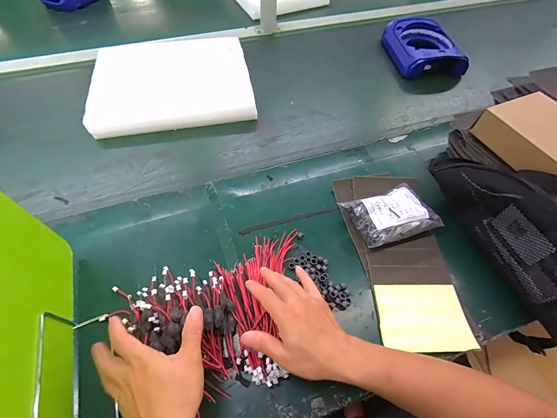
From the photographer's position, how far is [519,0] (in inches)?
34.28

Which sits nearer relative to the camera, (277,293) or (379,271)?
(277,293)

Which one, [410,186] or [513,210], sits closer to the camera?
[513,210]

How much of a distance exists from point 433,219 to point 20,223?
22.06 inches

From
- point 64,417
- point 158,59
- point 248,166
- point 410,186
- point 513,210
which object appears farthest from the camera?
point 158,59

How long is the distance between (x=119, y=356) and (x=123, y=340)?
16 millimetres

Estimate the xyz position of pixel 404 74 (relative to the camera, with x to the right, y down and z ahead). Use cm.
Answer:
(32.3, -34.5, 73.3)

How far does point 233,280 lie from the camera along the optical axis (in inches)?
16.90

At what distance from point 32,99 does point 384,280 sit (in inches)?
32.88

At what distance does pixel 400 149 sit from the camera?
1.984 feet

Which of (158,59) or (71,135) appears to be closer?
(71,135)

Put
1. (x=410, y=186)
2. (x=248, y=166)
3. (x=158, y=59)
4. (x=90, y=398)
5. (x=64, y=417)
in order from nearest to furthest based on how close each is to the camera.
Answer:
(x=64, y=417), (x=90, y=398), (x=410, y=186), (x=248, y=166), (x=158, y=59)

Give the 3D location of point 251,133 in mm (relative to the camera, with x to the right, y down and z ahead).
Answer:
(-58, -164, 620)

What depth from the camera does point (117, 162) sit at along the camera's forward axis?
0.565 meters

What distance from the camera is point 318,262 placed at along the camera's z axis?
1.474 feet

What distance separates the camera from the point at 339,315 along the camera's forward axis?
0.411 meters

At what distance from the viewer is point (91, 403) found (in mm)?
363

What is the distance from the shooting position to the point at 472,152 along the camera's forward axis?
552 mm

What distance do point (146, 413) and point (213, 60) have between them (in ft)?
2.292

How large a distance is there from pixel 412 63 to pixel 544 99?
0.318 m

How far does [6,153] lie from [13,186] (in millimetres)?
104

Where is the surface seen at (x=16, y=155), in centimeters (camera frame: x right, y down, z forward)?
(-51.9, -10.5, 55.6)

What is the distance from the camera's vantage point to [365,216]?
18.23 inches
